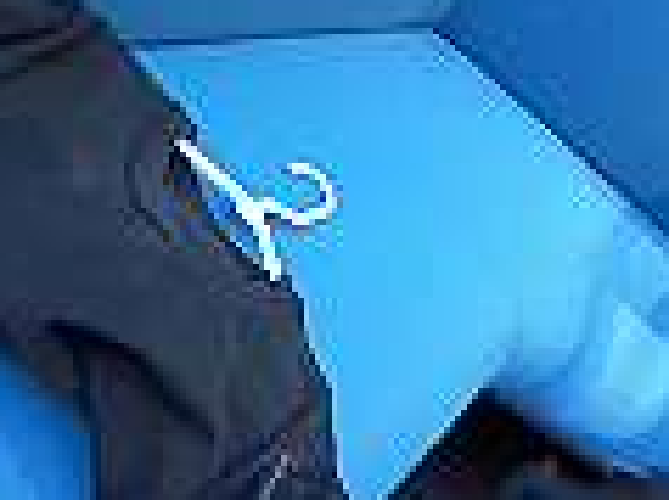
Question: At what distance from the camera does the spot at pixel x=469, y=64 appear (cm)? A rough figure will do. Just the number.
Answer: 83

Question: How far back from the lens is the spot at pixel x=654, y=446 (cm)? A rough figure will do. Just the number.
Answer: 67

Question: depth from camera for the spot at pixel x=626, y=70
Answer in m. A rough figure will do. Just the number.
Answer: 0.78

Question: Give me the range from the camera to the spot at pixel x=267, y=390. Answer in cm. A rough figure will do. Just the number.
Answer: 34

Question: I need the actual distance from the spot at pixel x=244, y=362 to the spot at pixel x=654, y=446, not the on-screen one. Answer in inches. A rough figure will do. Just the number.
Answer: 25

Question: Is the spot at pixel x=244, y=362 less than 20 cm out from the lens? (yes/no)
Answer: No

